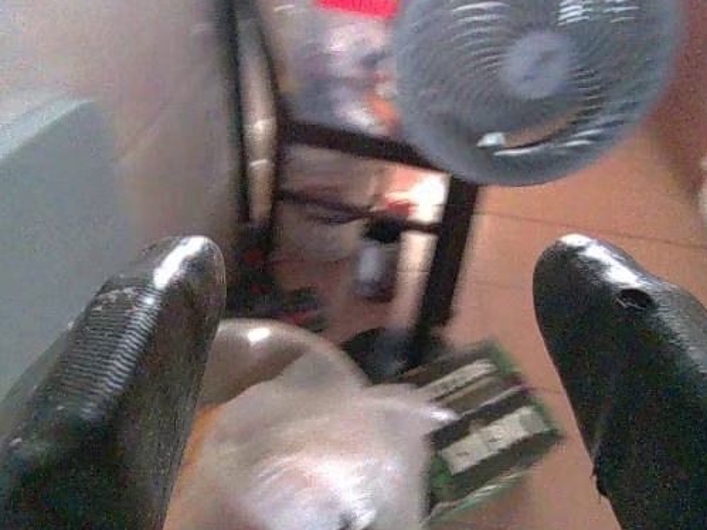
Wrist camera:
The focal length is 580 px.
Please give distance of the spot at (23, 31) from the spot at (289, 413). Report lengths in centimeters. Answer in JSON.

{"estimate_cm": 37.7}

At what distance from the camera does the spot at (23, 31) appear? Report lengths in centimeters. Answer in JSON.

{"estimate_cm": 41.4}

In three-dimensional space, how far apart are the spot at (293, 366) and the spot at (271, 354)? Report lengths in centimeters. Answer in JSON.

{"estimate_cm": 2.9}

